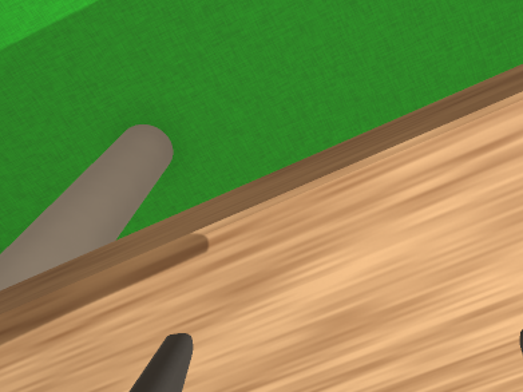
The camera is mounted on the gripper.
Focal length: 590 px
pixel (x=335, y=222) lateral position vs fingertips ... Left: 6 millimeters
hand-cam up/down offset from the gripper's centerline to pixel (x=519, y=391) ... Down: 99 millimeters
Hand cam up/down from the tool axis for pixel (x=446, y=138) ... Up
L/R of pixel (x=446, y=138) w.r.t. gripper ... Right
